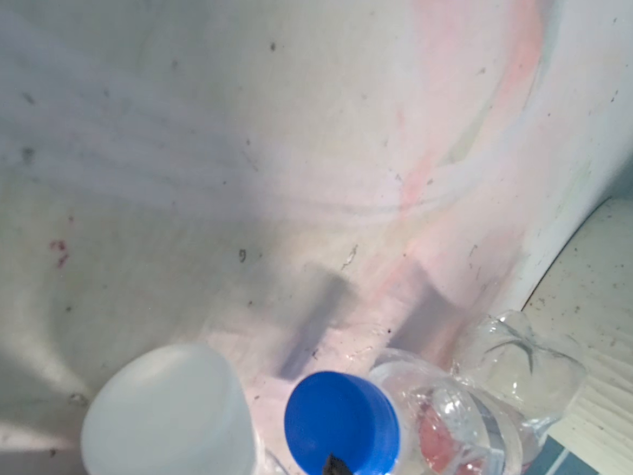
Operator: Need the farther of the spot at x=374, y=212 and the spot at x=607, y=275 from the camera.
Robot: spot at x=607, y=275
Operator: I'd like to know which is nearer the camera: the spot at x=165, y=290 or the spot at x=542, y=60.
Robot: spot at x=165, y=290
Operator: what depth is the spot at x=150, y=273 at
Use inches. Leave out the unit.
Robot: 2.7
Operator: What's the camera's distance to the spot at x=195, y=144, in inches? Leave out the unit.
Robot: 2.7
Operator: What's the distance to the spot at x=411, y=291 from the camera position, in inches? Leave out the unit.
Robot: 7.0
